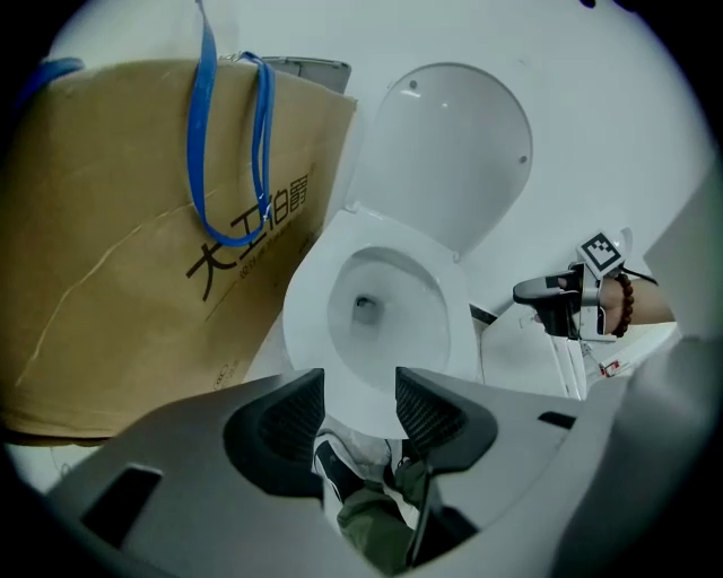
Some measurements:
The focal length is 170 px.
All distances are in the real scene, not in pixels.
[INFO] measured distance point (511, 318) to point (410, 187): 87.0 cm
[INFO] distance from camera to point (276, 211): 30.5 cm
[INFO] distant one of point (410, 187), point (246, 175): Point (410, 187)
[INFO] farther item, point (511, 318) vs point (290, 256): Point (511, 318)
